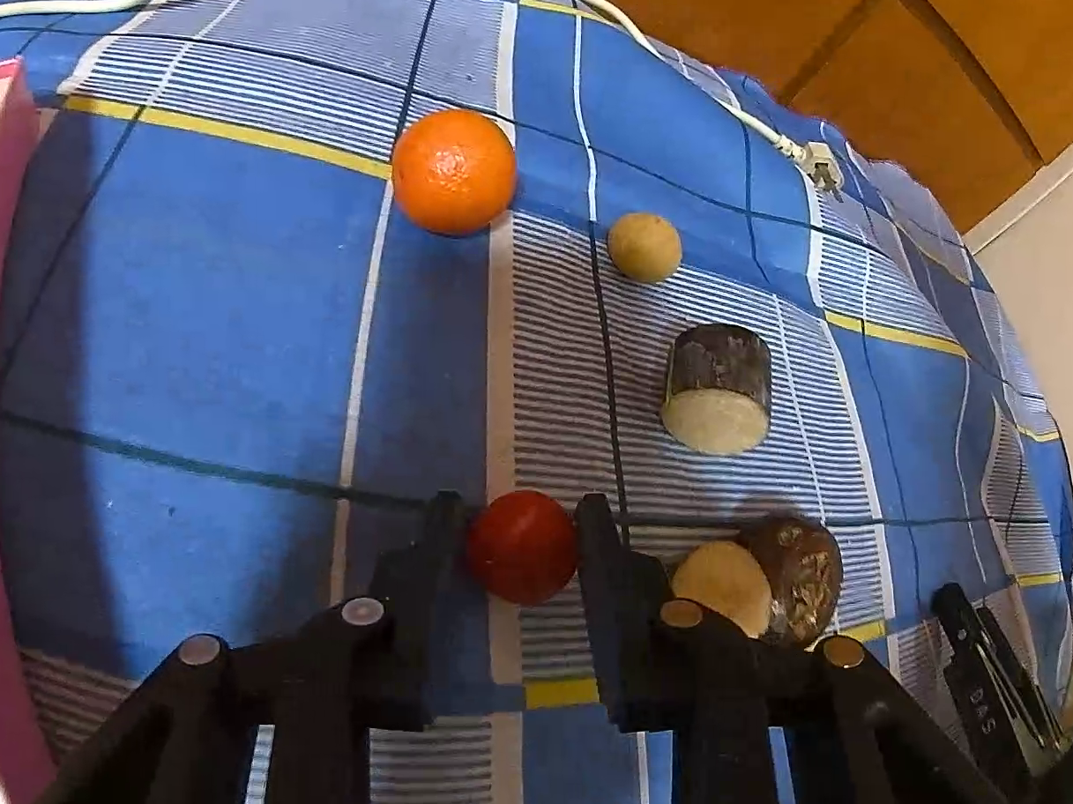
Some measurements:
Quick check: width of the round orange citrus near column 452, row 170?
3.7 cm
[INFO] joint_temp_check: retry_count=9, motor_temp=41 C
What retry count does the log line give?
The retry count is 9.
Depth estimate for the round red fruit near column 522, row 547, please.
10.9 cm
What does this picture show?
It shows a black gripper over a blue plaid cloth, with a round red item between its fingers and an orange fruit and other small food items spread around.
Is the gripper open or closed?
The gripper is closed around a round red item.
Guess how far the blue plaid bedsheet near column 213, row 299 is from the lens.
12.5 cm
